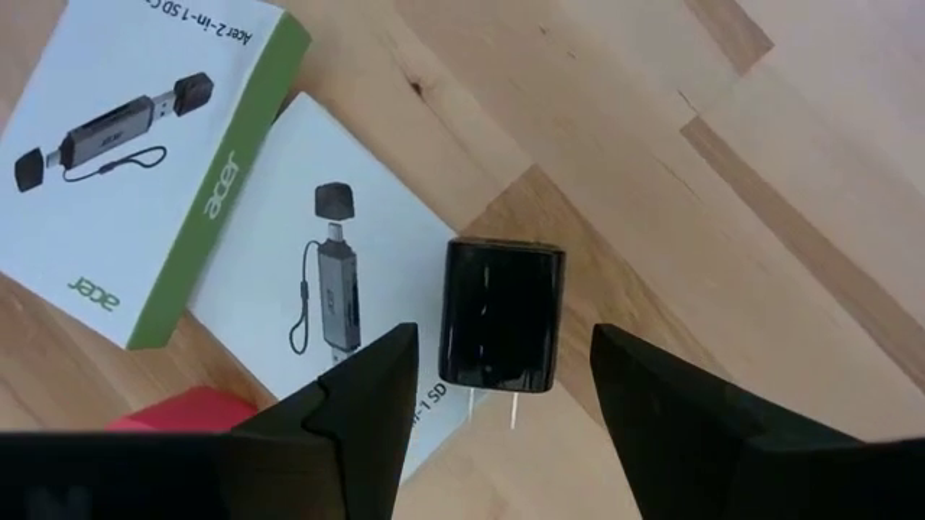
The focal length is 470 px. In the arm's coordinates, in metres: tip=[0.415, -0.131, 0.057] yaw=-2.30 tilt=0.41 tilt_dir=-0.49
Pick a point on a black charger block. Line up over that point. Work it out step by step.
Black charger block: pixel (500, 315)
Spot straight below the gripper: (509, 340)
Error right in the image ≈ -0.003 m
Error up in the image ≈ 0.006 m
Image right, in the arm's axes = (cos(yaw), sin(yaw)) = (cos(-2.30), sin(-2.30)) = (-0.666, -0.746)
Image up, in the arm's axes = (-sin(yaw), cos(yaw)) = (0.746, -0.666)
Move = error right × image right + error up × image up = -0.003 × (-0.666, -0.746) + 0.006 × (0.746, -0.666) = (0.006, -0.002) m
New position = tip + move = (0.415, -0.131) + (0.006, -0.002) = (0.421, -0.133) m
Distance to move = √(0.006² + (-0.002)²) = 0.006 m
Lined up before the move (within 0.02 m)? 0.006 < 0.02, so yes
